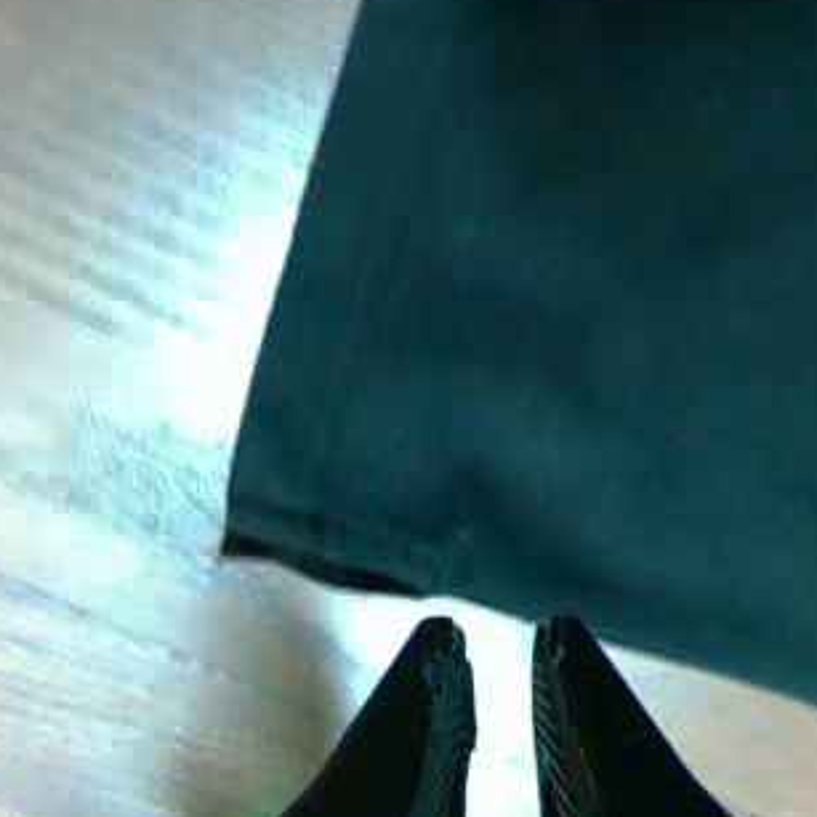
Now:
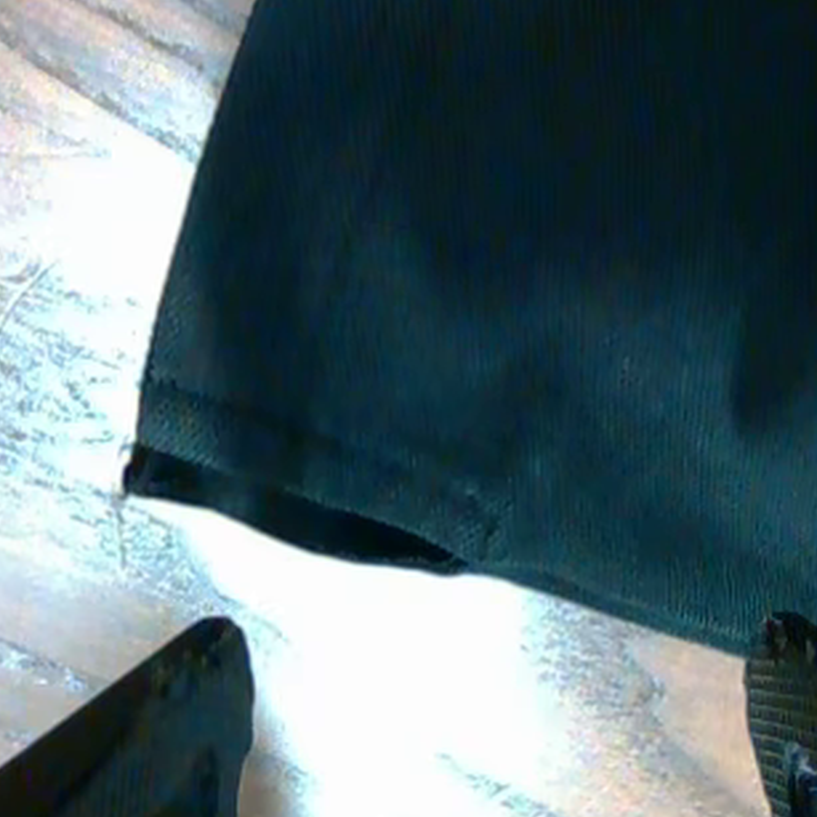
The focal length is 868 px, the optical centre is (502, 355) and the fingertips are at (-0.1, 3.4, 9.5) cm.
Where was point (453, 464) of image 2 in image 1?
[415, 535]
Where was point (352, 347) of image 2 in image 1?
[349, 470]
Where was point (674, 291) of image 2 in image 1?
[557, 422]
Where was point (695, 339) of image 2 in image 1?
[572, 451]
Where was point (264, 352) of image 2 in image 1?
[298, 474]
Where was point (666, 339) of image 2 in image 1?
[552, 451]
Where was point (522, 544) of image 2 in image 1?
[461, 580]
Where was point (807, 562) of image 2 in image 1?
[652, 588]
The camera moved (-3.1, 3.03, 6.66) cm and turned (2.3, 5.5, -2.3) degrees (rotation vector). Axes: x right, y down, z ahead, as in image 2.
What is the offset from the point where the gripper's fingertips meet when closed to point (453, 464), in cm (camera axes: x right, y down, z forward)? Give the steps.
Match in image 1: (415, 535)
Lens distortion: small
Corrected for the turn = (415, 535) rotated by (-2.3, -5.5, 2.3) degrees = (320, 569)
Parallax in x = 320 - 453 = -133 px
Pixels from centre = 320 - 502 = -182 px
Depth = (focal length * move right - pixels from centre * move ahead) / parallax = (868 * (-3.1) - (-182) * 6.66) / (-133) = (-2690.8 - (-1212.12)) / (-133) = -1478.68 / (-133) = 11.1 cm
Right of the camera = (x - centre x) * depth / focal length = (453 - 502) * 11.1 / 868 = -0.6 cm
Down from the camera = (y - centre y) * depth / focal length = (464 - 355) * 11.1 / 868 = 1.4 cm
Offset = (right, down, depth) - fingertips = (-0.6, 1.4, 11.1) - (-0.1, 3.4, 9.5) = (-0.5, -2.0, 1.6) cm
Would closing now pinch that exact spot? no
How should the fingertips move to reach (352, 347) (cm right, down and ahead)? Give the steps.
Match in image 1: (349, 470)
Lens distortion: small
Corrected for the turn = (349, 470) rotated by (-2.3, -5.5, 2.3) degrees = (255, 501)
Parallax in y = 501 - 347 = 154 px
Pixels from centre = 501 - 355 = 146 px
Depth = (focal length * move down - pixels from centre * move ahead) / parallax = (868 * 3.03 - 146 * 6.66) / 154 = (2630.04 - 972.36) / 154 = 1657.68 / 154 = 10.8 cm
Right of the camera = (x - centre x) * depth / focal length = (352 - 502) * 10.8 / 868 = -1.9 cm
Down from the camera = (y - centre y) * depth / focal length = (347 - 355) * 10.8 / 868 = -0.1 cm
Offset = (right, down, depth) - fingertips = (-1.9, -0.1, 10.8) - (-0.1, 3.4, 9.5) = (-1.8, -3.5, 1.3) cm
Would closing now pinch that exact spot? no
